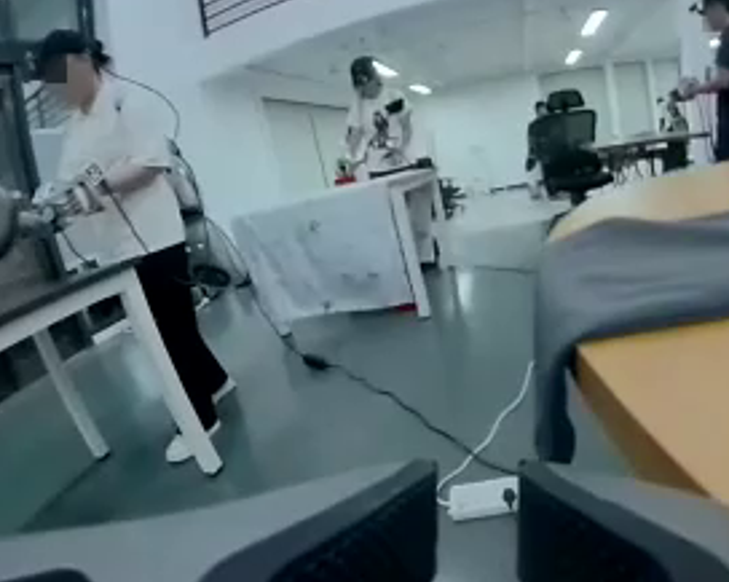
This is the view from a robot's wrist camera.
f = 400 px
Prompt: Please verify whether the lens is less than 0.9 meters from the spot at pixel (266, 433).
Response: no

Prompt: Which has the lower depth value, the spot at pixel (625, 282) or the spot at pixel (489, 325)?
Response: spot at pixel (625, 282)

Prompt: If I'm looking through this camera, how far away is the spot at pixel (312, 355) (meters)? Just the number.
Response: 2.08

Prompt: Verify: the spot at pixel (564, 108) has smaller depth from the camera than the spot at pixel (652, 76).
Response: yes

